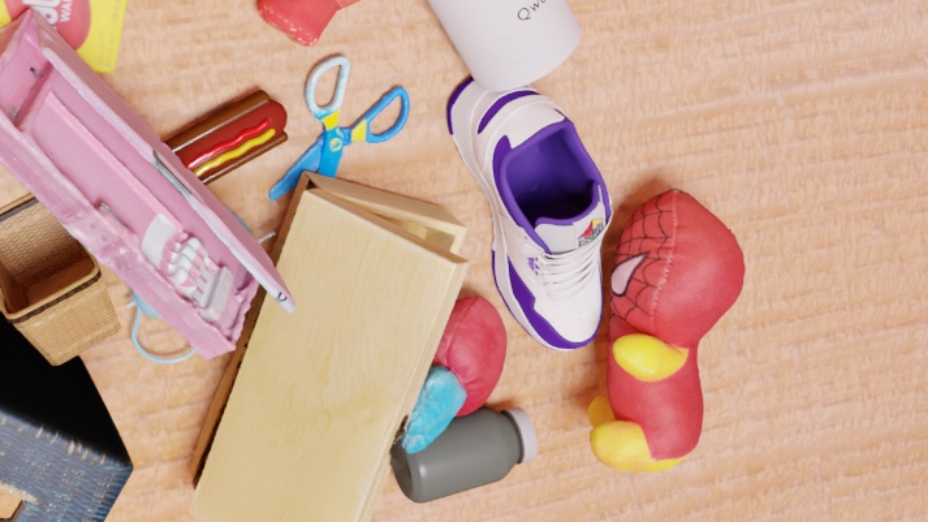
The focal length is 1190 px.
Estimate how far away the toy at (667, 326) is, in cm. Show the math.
Edges: (697, 199), (620, 470)
Actual span ≈ 21.9 cm
Apparent span = √((697 - 620)² + (470 - 199)²) = 282 px
Depth = focal length × actual span / apparent span = 1190 × 21.9 / 282 = 92.4 cm
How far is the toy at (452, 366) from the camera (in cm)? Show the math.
Edges: (481, 297), (416, 453)
Actual span ≈ 12.7 cm
Apparent span = √((481 - 416)² + (453 - 297)²) = 169 px
Depth = focal length × actual span / apparent span = 1190 × 12.7 / 169 = 89.4 cm
